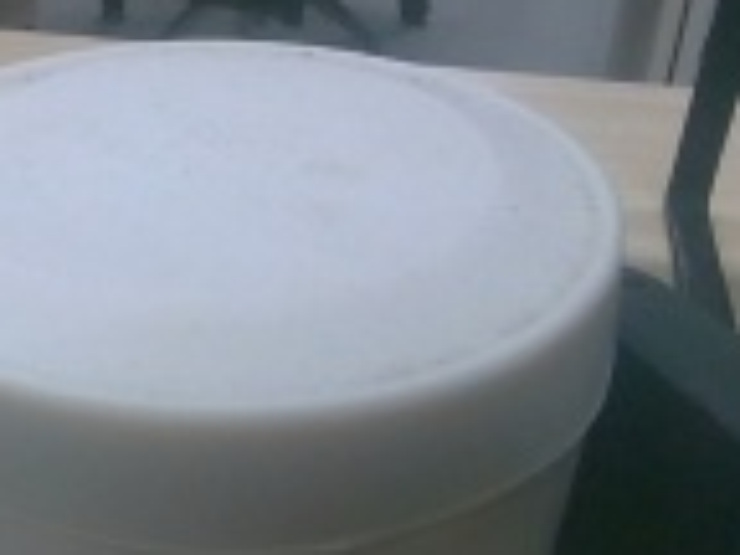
**Question:** Figure out whether pixel column 506, row 341 or pixel column 259, row 74 is nearer the camera.
**Answer:** pixel column 506, row 341

**Question:** Distance of the white-lidded cylindrical jar at pixel column 218, row 393 from camera < 0.08 m?
**Answer:** yes

**Question:** What depth does the camera see pixel column 202, row 367 at?
**Answer:** 0.061 m

**Question:** How far off is pixel column 264, row 316 from whoever took this picture?
**Answer:** 0.066 m

**Question:** Pixel column 352, row 202 — depth?
**Answer:** 0.078 m

**Question:** What's the camera depth reading for pixel column 578, row 208?
**Answer:** 0.081 m

**Question:** Distance of pixel column 208, row 161 from camera < 0.1 m?
**Answer:** yes

